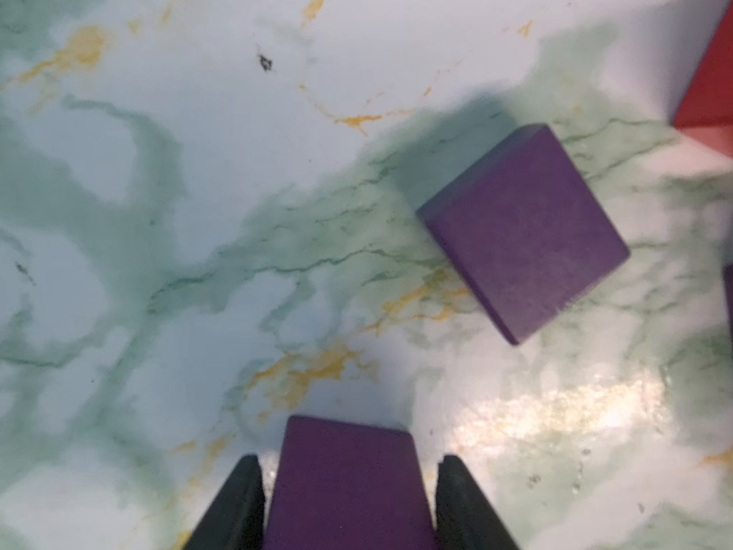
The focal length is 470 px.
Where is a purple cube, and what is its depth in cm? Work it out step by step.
Location: (524, 231)
Edge pixels: (461, 276), (587, 187)
Span in pixels = √((587 - 461)² + (276 - 187)²) = 154 px
True span ≈ 2.9 cm
Distance = focal length · true span / span in pixels = 470 · 2.9 / 154 = 8.9 cm
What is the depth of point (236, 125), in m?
0.102
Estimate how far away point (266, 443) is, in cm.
11.2
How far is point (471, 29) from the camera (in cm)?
10.1
